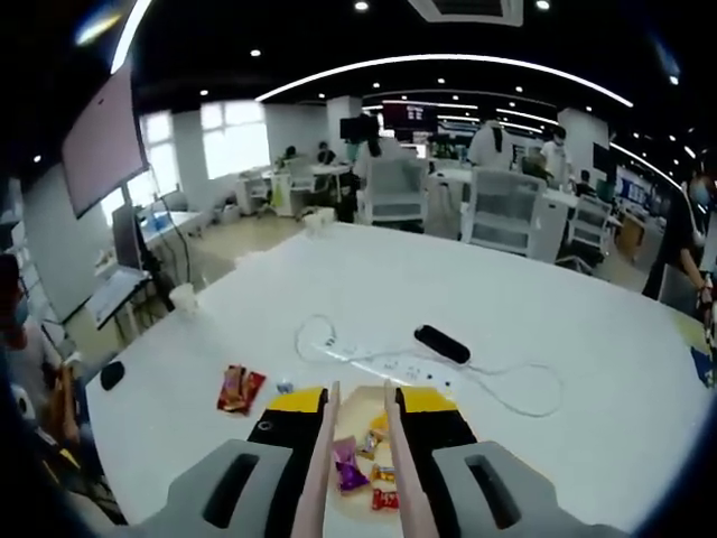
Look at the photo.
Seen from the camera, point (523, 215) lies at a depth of 1.18 metres.
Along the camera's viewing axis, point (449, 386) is 0.35 metres out.
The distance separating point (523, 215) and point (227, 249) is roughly 3.35 metres.
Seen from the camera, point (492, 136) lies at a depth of 1.47 metres.
